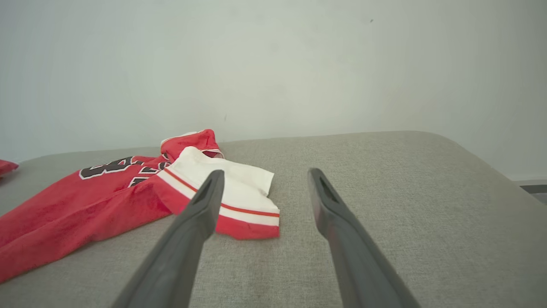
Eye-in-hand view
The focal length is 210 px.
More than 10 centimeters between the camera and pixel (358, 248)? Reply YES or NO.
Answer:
NO
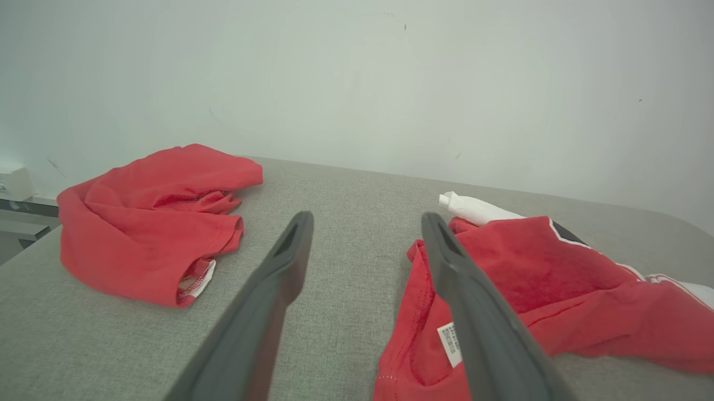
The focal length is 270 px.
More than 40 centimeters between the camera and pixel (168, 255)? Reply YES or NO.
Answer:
NO
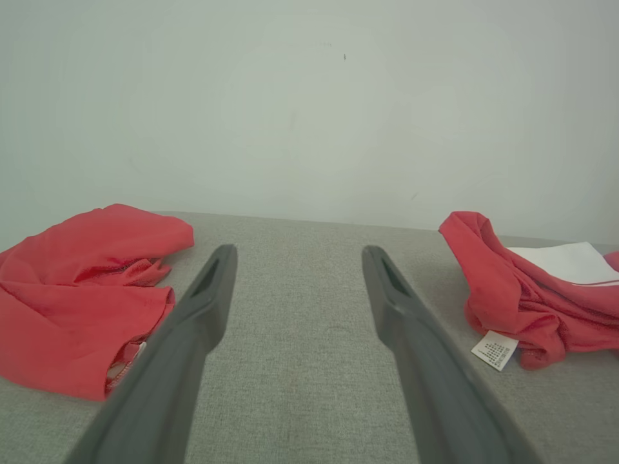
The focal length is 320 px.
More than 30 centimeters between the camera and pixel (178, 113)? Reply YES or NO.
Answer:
YES
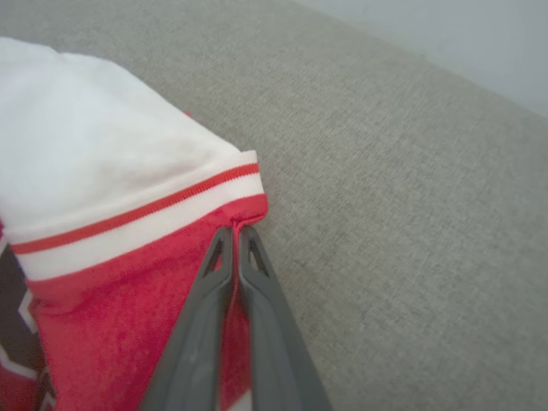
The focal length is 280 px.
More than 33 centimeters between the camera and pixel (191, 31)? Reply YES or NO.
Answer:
NO
